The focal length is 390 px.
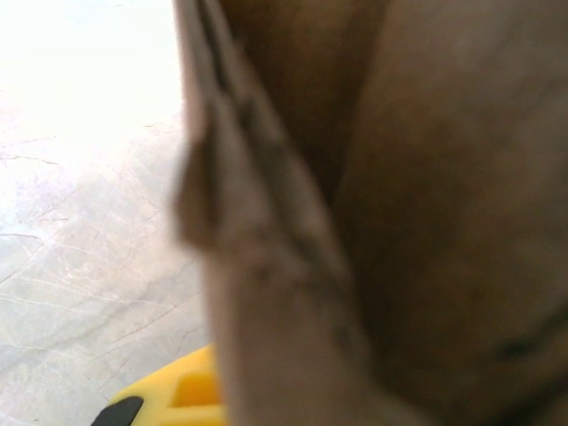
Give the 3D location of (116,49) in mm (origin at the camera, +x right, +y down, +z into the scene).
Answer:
(-137, -134, 305)

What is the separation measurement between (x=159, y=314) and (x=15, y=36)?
29.8cm

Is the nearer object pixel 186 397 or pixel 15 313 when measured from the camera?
pixel 186 397

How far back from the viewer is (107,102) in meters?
0.267

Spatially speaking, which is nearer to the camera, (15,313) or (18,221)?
(15,313)

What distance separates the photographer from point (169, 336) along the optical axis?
0.173 metres

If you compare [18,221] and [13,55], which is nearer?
[18,221]

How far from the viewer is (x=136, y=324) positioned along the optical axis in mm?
176

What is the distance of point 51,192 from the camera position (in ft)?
0.722

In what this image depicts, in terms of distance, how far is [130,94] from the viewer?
10.72 inches

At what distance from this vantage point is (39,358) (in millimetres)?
166

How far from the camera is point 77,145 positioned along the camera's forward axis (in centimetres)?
24.3

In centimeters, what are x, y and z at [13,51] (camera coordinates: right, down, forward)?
(-22.4, -13.4, 30.4)

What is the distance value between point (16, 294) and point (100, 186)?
2.87 inches

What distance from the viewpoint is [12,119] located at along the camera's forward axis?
0.256 meters

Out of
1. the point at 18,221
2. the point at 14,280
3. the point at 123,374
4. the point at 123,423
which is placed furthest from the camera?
the point at 18,221

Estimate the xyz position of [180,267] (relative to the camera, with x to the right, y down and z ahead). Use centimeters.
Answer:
(-5.3, 2.8, 19.3)

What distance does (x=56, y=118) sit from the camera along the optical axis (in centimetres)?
25.7

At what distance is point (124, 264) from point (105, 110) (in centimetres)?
12.7

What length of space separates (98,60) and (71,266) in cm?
18.6

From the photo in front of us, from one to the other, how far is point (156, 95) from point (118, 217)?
10.7 centimetres

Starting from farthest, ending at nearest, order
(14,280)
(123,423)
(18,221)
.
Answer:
(18,221), (14,280), (123,423)
